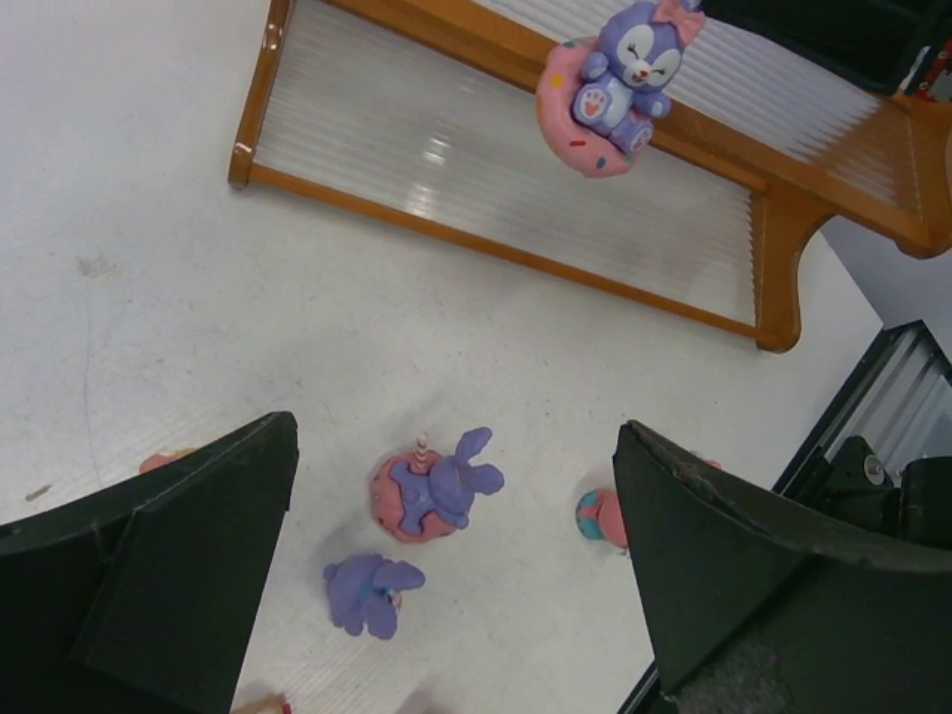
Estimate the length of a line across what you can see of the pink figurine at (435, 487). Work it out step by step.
True span: about 6.6 cm
Edge pixels: (422, 436), (448, 534)
Apparent span = sqrt((448 - 422)^2 + (534 - 436)^2) = 101 px
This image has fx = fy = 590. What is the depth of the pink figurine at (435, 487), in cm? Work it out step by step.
Distance from the camera = focal length * true span / apparent span = 590 * 6.6 / 101 = 38.6 cm
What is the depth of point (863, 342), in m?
0.634
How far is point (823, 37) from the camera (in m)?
0.202
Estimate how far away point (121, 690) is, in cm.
7.7
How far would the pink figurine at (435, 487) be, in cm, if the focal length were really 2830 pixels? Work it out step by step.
Distance from the camera = focal length * true span / apparent span = 2830 * 6.6 / 101 = 184.9 cm
